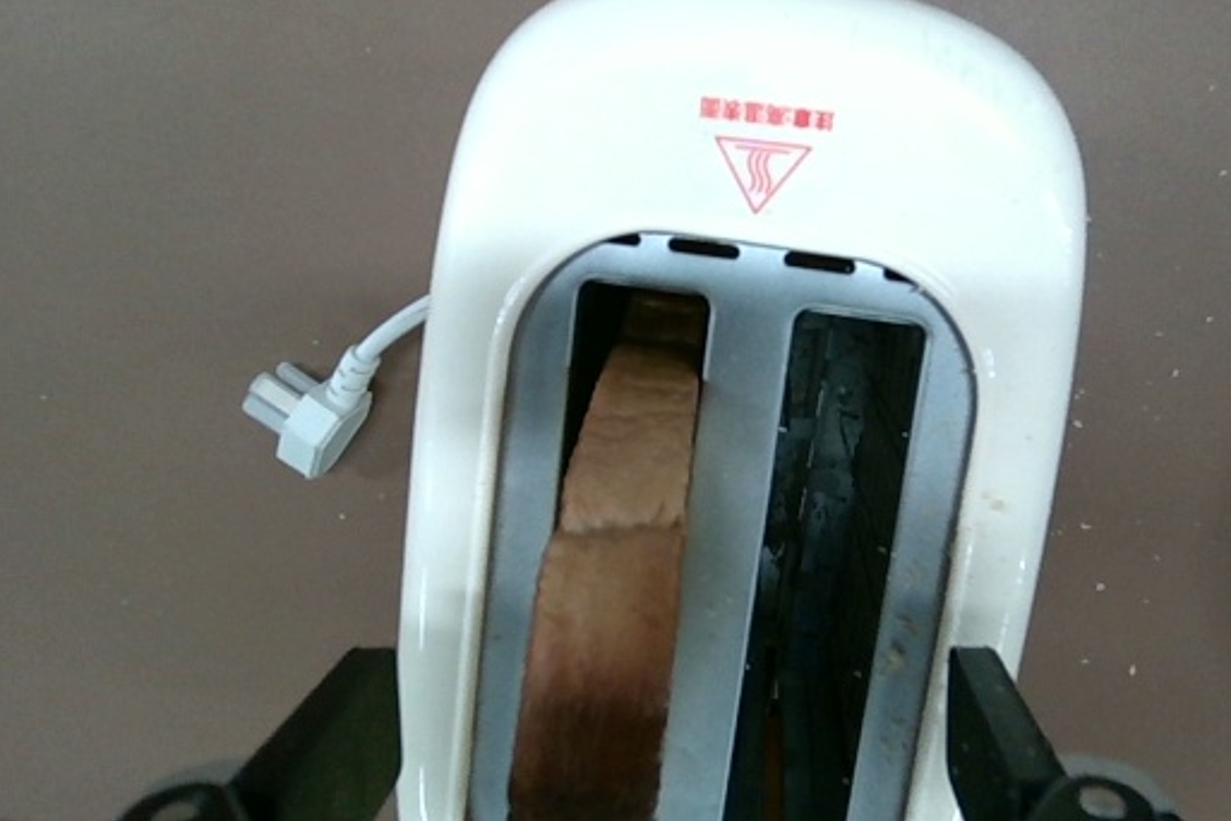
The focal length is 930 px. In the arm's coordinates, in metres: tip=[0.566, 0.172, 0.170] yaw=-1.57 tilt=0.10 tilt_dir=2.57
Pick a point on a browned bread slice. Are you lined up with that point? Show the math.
Browned bread slice: pixel (610, 651)
Where the gripper would land: (676, 666)
Error right in the image ~ -0.003 m
Error up in the image ~ 0.027 m
Image right, in the arm's axes = (cos(yaw), sin(yaw)) = (cos(-1.57), sin(-1.57)) = (0.001, -1.000)
Image up, in the arm's axes = (-sin(yaw), cos(yaw)) = (1.000, 0.001)
Move = error right * image right + error up * image up = -0.003 * (0.001, -1.000) + 0.027 * (1.000, 0.001) = (0.027, 0.003) m
New position = tip + move = (0.566, 0.172) + (0.027, 0.003) = (0.593, 0.175) m
Length of the move = sqrt(0.027**2 + 0.003**2) = 0.027 m
Lined up (within 0.02 m)? 0.027 >= 0.02, so no
